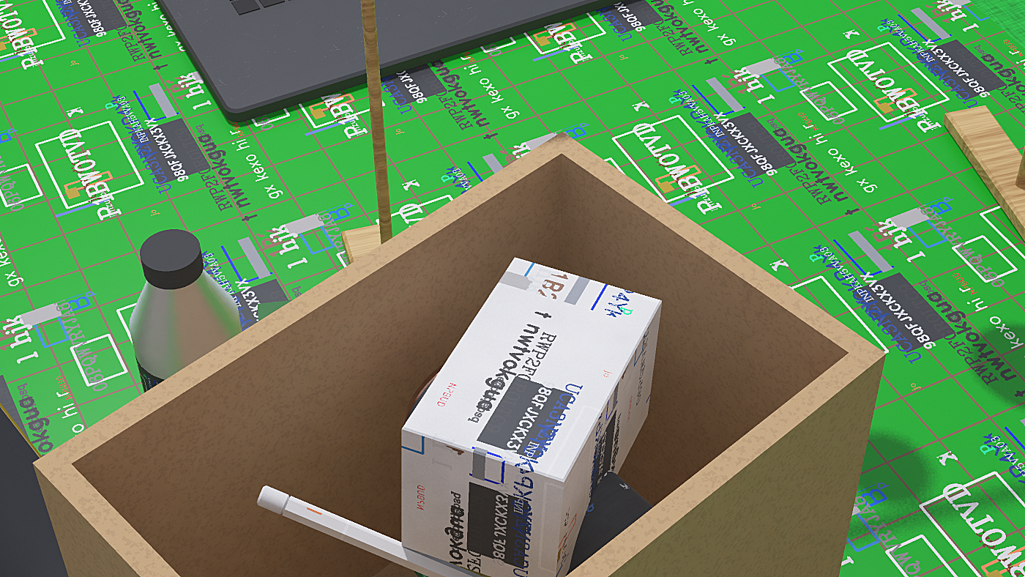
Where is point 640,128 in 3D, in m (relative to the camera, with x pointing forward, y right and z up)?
(1.206, 0.087, 0.108)

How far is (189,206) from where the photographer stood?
1.156 meters

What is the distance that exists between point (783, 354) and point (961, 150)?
0.440 metres

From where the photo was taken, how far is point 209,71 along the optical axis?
123.3cm

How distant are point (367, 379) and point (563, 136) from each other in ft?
0.496

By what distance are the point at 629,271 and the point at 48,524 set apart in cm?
35.2

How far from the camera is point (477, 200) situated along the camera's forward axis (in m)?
0.835

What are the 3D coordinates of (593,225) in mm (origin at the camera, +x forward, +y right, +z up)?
(869, 39, 31)

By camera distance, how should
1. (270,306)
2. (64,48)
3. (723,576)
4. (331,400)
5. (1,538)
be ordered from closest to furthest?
(723,576) < (331,400) < (1,538) < (270,306) < (64,48)

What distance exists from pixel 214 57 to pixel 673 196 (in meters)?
0.338

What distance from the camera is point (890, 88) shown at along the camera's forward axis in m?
1.234

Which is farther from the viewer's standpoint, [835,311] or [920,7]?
[920,7]

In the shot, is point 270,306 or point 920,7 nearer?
point 270,306

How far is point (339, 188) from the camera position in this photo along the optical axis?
116.7 cm

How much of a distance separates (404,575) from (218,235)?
294mm

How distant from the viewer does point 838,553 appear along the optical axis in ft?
2.836

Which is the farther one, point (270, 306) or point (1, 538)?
point (270, 306)

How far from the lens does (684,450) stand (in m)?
0.913

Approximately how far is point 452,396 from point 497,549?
0.224 ft

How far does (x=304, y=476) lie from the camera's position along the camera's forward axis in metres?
0.852

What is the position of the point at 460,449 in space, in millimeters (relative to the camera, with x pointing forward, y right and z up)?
(725, -21, -66)

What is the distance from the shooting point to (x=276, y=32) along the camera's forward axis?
1.263 metres

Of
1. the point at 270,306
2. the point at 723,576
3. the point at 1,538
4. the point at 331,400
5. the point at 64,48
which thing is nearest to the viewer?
the point at 723,576
